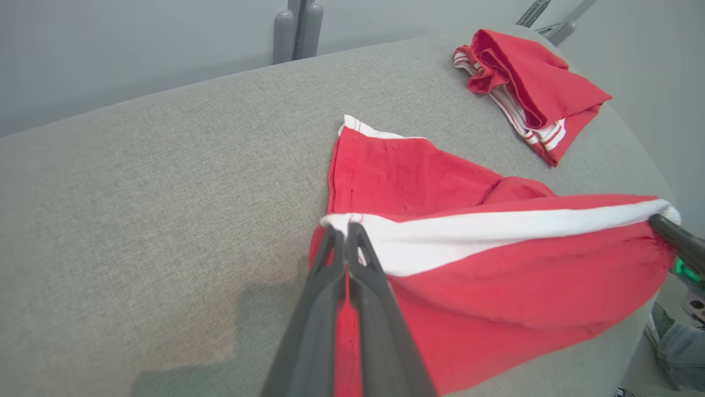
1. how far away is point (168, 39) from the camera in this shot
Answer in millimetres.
Around 400 millimetres
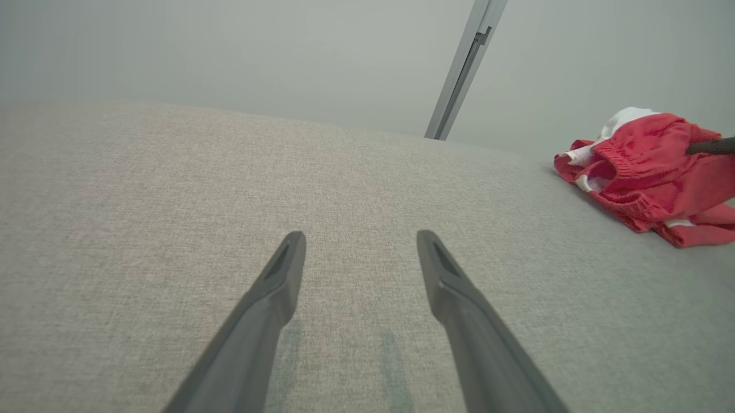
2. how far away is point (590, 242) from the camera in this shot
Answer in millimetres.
Around 241 millimetres
